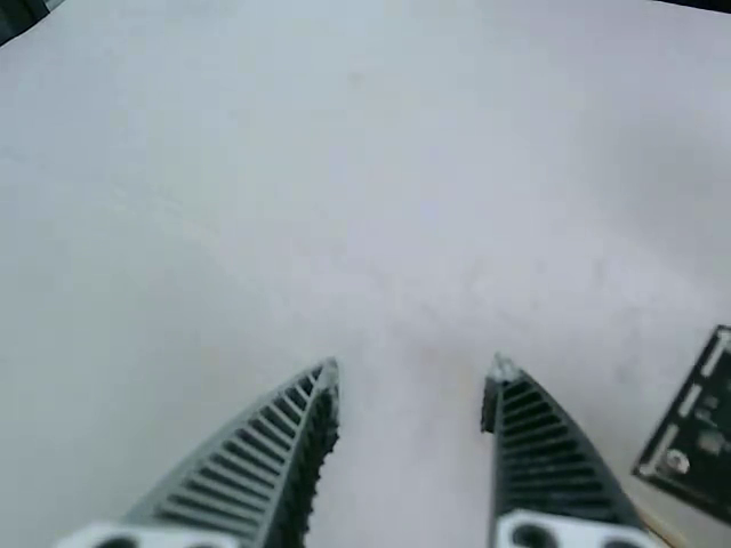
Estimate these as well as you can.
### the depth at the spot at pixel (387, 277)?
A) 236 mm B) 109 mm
A)

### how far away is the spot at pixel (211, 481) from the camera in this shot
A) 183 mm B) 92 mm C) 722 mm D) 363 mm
B)

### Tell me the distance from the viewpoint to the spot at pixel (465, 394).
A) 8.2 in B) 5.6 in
A)

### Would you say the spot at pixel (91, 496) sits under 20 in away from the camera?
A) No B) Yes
B)

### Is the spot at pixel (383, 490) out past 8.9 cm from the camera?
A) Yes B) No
A)

